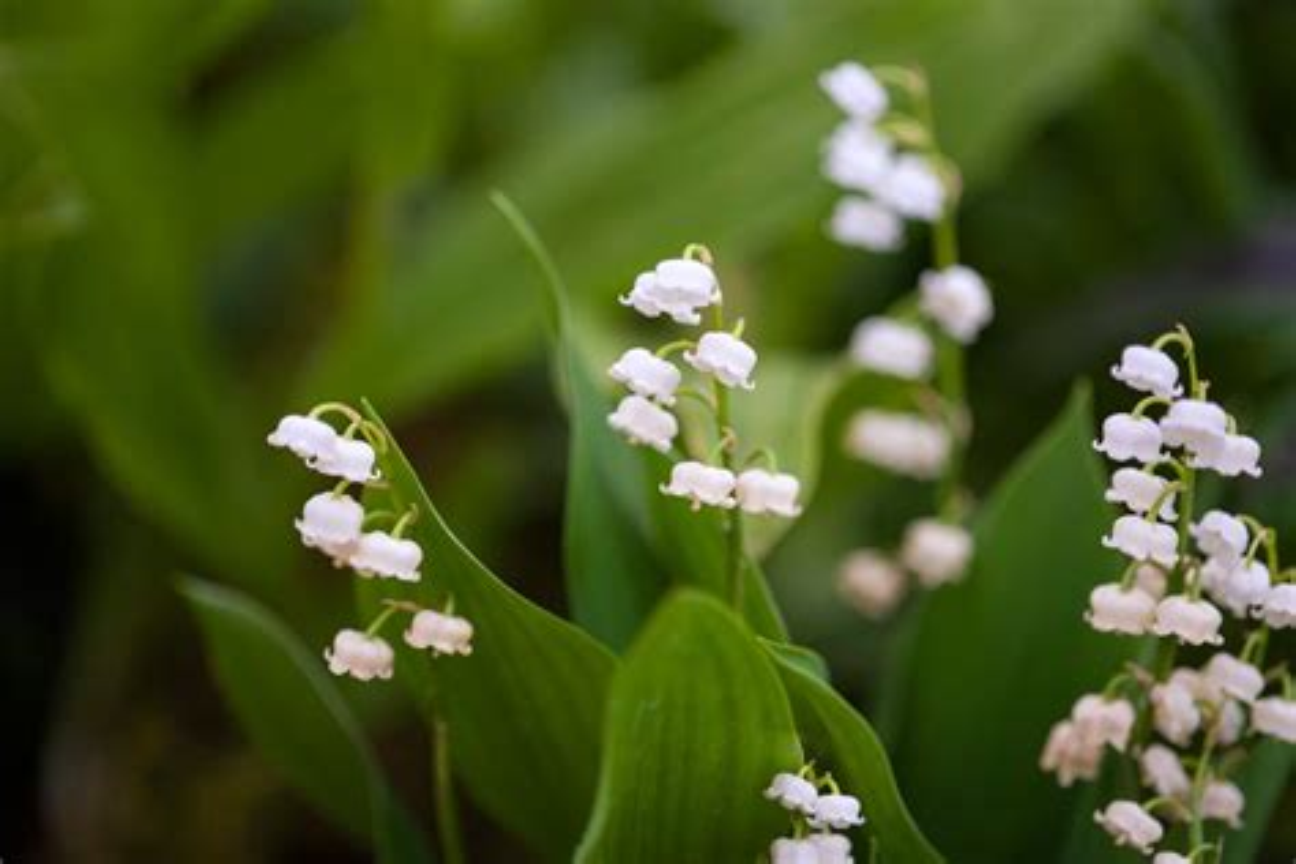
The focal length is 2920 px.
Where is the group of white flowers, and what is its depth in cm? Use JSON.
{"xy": [362, 542], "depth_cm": 33.1}
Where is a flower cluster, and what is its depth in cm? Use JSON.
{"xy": [909, 326], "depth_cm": 43.0}
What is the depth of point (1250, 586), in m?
0.338
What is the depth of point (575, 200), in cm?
54.2
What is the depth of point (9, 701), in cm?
56.3
